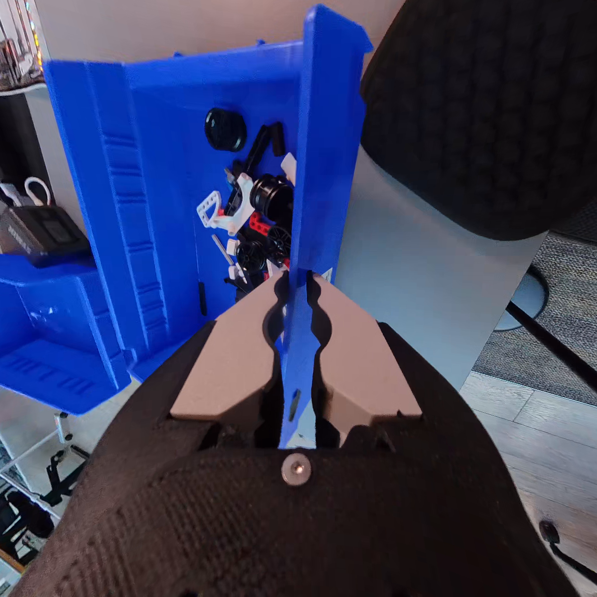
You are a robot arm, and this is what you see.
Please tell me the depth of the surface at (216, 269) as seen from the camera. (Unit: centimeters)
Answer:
29.9 centimeters
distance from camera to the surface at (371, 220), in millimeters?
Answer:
238 millimeters
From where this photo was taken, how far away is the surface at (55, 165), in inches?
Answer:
13.3 inches
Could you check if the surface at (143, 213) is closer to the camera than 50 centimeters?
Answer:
Yes
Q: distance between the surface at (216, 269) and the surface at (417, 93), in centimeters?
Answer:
24.6 centimeters
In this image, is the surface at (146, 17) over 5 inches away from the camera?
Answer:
Yes
